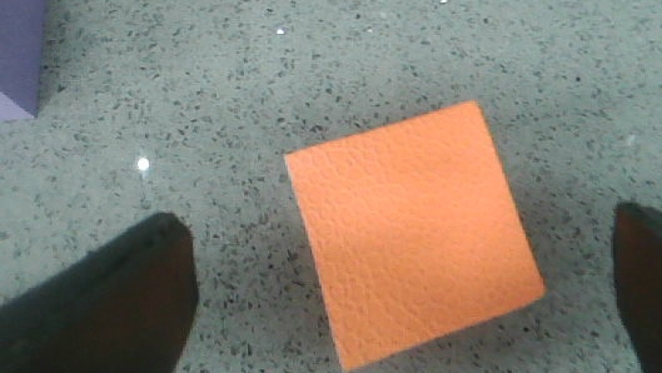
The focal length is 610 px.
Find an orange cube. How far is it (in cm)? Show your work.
Position in the image: (413, 233)
Edges: (377, 128), (446, 334)
Apparent span = √((446 - 377)² + (334 - 128)²) = 217 px
Physical span ≈ 5.9 cm
Distance from the camera = focal length · physical span / apparent span = 610 · 5.9 / 217 = 16.6 cm
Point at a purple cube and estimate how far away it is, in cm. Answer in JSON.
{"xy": [14, 26], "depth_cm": 22.3}
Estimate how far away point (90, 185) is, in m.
0.228
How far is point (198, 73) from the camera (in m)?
0.247
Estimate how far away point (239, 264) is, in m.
0.222
